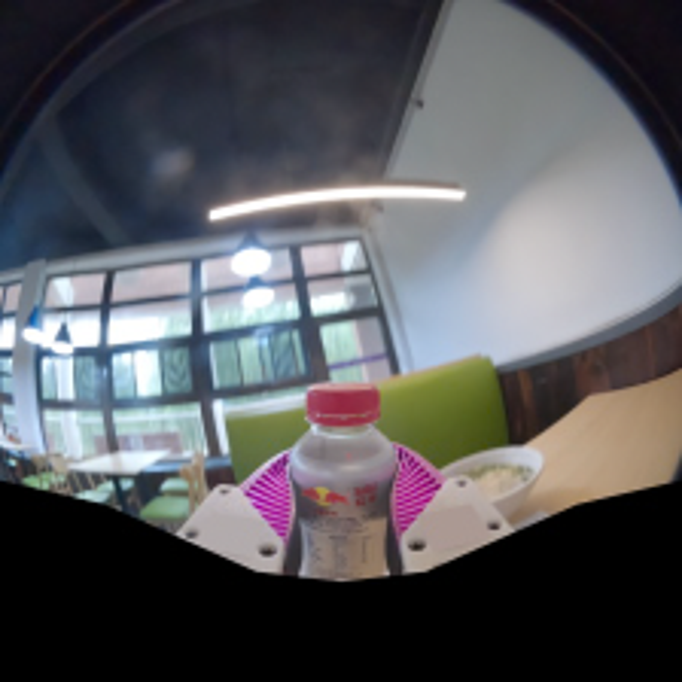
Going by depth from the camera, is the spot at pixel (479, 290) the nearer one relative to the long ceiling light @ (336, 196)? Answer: Nope.
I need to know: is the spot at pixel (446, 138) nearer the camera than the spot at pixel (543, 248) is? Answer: Nope.
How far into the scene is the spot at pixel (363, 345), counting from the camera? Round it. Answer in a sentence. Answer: The z-distance from the camera to the spot at pixel (363, 345) is 3.1m.
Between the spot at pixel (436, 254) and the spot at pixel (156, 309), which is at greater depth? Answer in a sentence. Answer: Of the spot at pixel (436, 254) and the spot at pixel (156, 309), the camera is farther from the spot at pixel (156, 309).
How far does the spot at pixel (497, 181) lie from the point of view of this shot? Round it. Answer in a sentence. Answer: The distance between the lens and the spot at pixel (497, 181) is 1.1m.
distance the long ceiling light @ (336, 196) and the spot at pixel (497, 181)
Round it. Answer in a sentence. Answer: In the real scene, the long ceiling light @ (336, 196) and the spot at pixel (497, 181) are separated by 0.9m, point to point.
